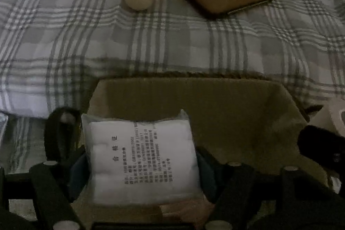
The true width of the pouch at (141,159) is 5.5 cm.
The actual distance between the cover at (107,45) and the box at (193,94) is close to 11.5 cm.
